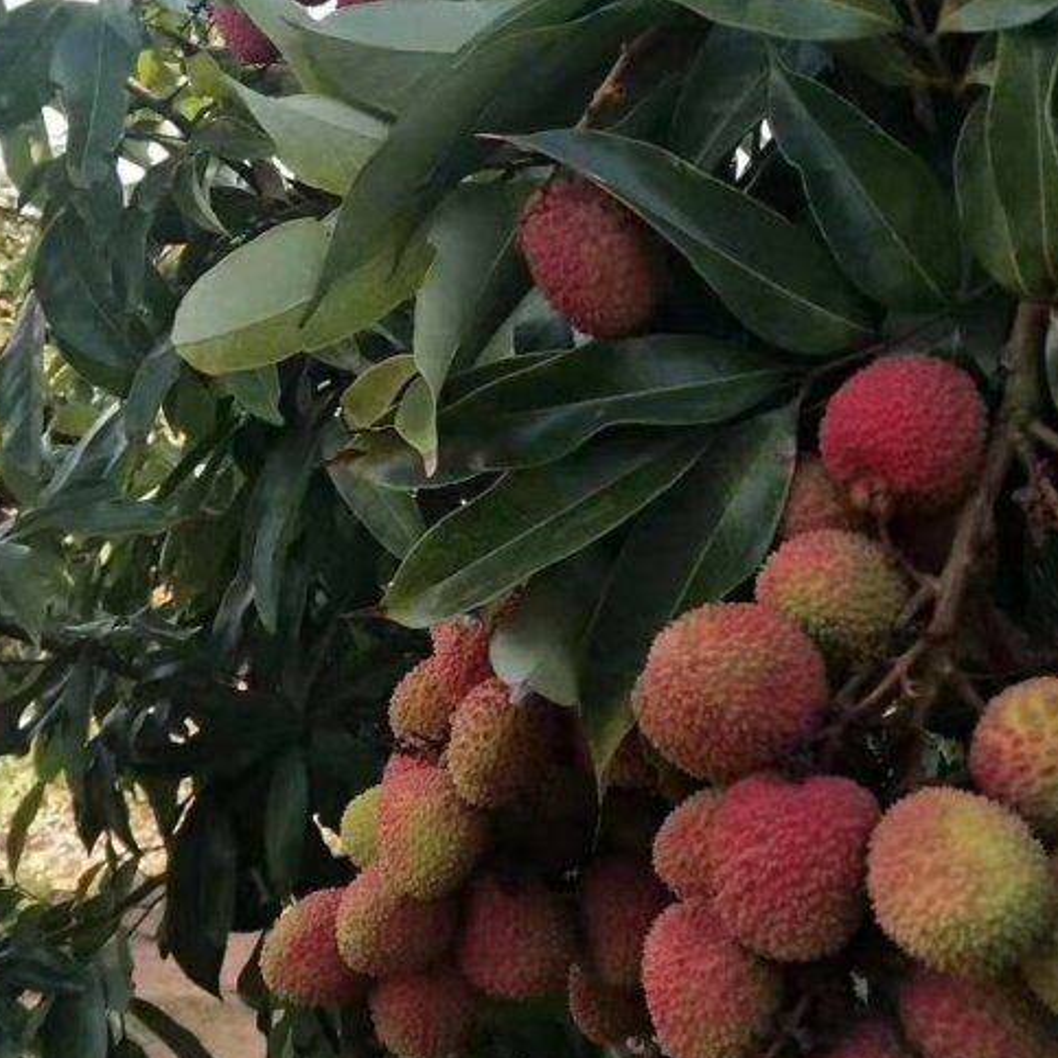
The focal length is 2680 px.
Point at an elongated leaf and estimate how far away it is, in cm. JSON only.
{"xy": [726, 242], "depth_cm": 55.7}
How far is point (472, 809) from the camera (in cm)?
59.7
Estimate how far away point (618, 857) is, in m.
0.613
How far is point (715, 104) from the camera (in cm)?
59.0
